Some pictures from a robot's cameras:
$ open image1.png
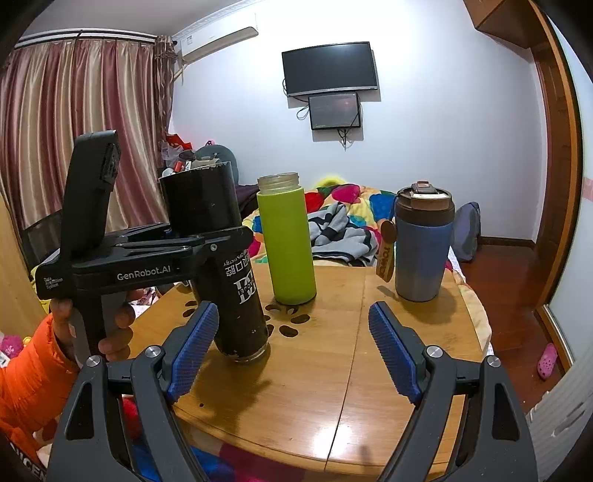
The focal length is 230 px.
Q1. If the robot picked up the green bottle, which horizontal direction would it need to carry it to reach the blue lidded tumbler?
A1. Right

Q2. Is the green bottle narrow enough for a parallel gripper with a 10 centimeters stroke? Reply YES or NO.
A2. YES

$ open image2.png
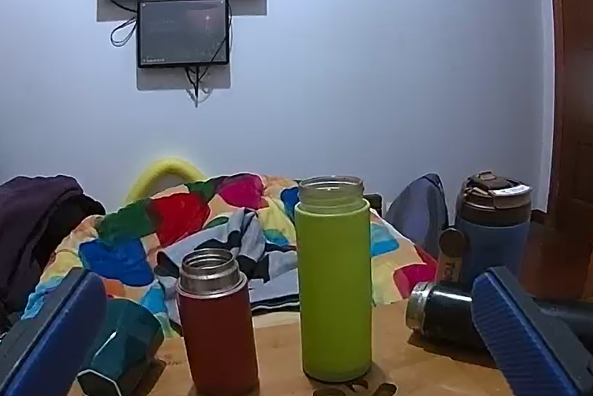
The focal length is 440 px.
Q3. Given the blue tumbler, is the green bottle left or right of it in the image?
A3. Left

